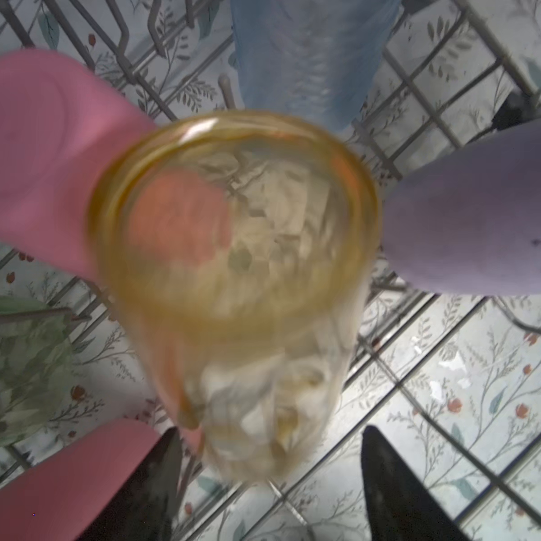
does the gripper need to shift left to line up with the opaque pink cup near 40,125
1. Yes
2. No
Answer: 1
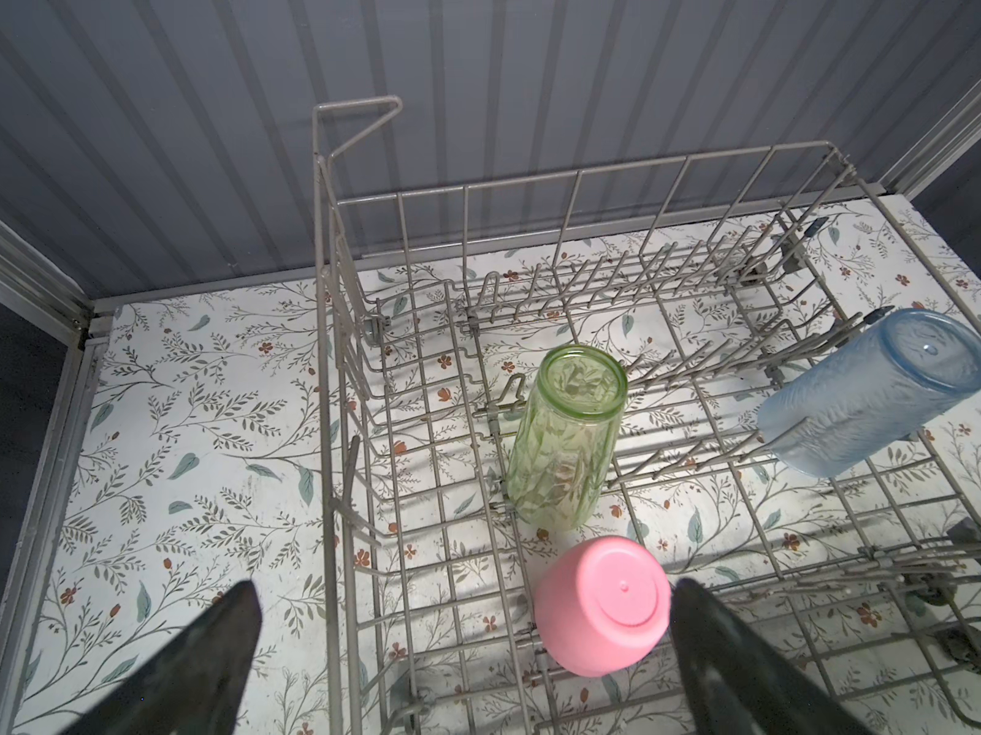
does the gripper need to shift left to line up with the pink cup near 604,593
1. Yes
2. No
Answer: 2
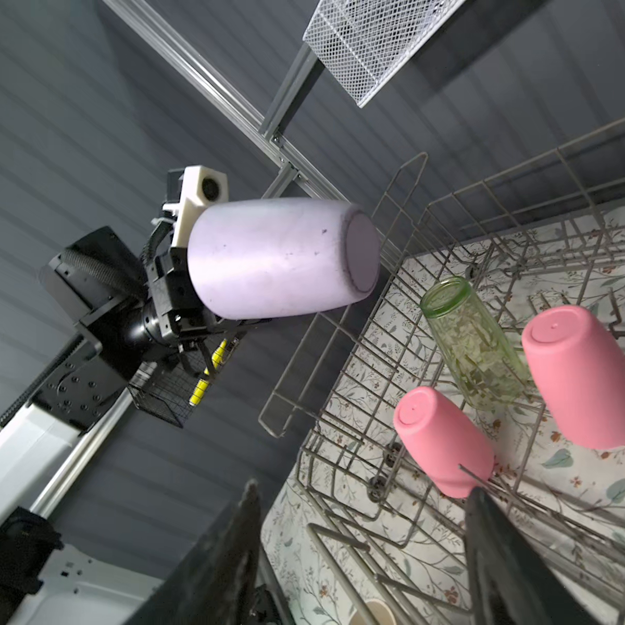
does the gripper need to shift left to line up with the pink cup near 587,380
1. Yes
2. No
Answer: 2
